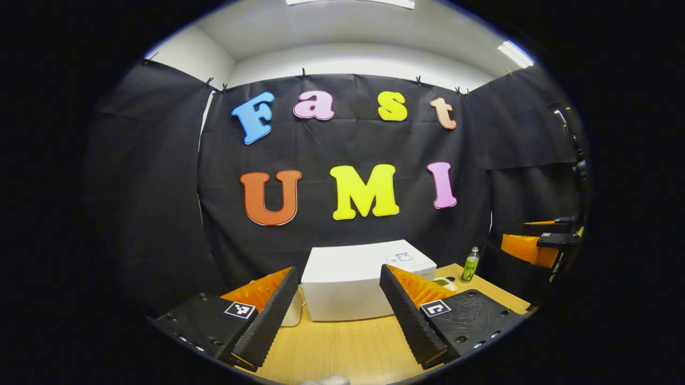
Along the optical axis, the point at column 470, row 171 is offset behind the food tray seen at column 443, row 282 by 27.8 centimetres.
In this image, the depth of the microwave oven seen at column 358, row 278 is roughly 42.5 centimetres.
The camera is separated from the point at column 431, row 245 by 87.9 centimetres.
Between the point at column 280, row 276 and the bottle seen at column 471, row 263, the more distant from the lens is the bottle seen at column 471, row 263.
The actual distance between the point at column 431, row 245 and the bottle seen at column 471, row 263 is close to 36.0 centimetres.
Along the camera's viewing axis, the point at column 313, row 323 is 44.5 centimetres out.
